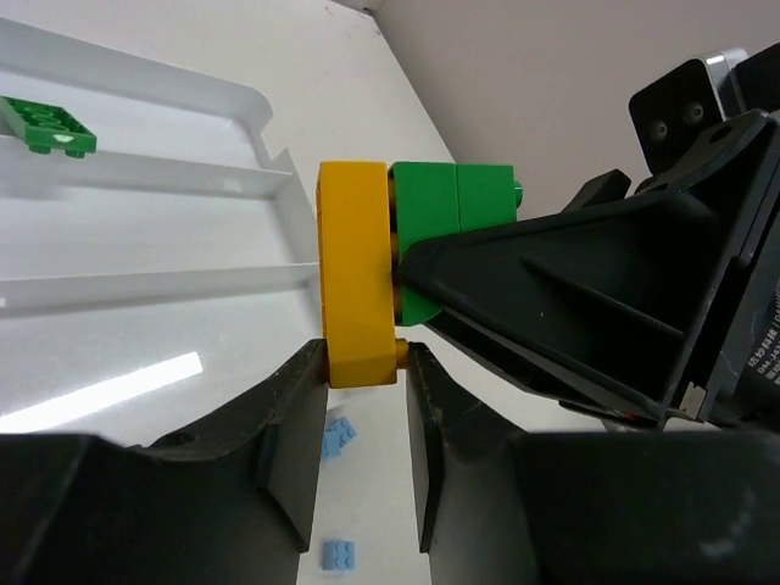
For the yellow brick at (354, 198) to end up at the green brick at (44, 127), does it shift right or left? left
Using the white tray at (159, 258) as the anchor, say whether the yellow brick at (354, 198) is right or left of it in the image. right
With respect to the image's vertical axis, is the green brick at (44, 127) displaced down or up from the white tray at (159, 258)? up
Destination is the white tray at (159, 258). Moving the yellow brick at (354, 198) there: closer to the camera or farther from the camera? farther
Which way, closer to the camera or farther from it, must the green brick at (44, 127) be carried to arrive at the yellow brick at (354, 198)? closer
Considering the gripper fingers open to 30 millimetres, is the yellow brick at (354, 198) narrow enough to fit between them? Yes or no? yes
